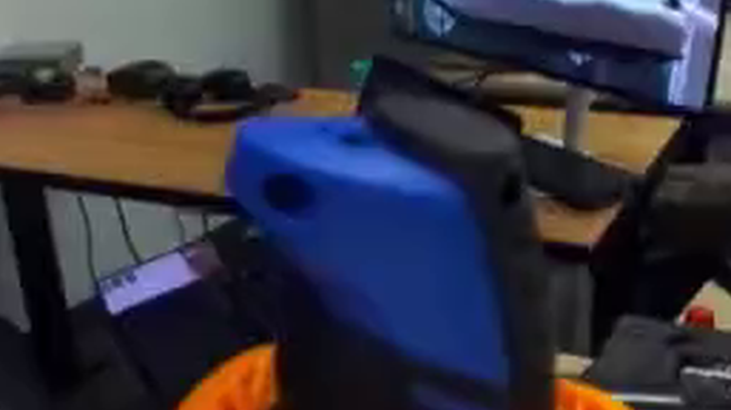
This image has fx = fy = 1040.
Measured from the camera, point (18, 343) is 77.3 inches away.
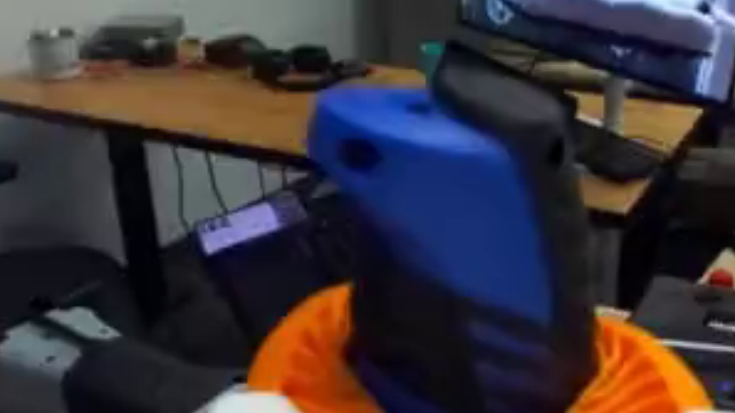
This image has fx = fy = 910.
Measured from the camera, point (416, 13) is 140.0 inches away.
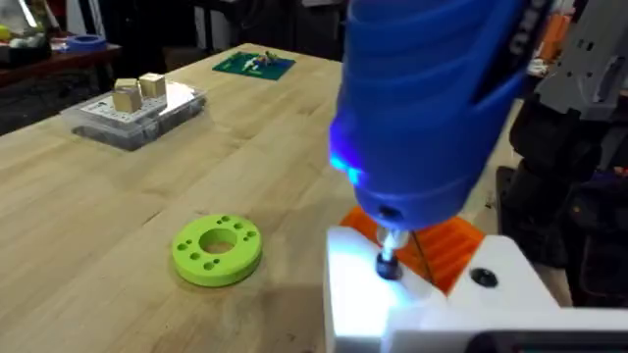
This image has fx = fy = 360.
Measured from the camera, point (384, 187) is 3.8 inches away.
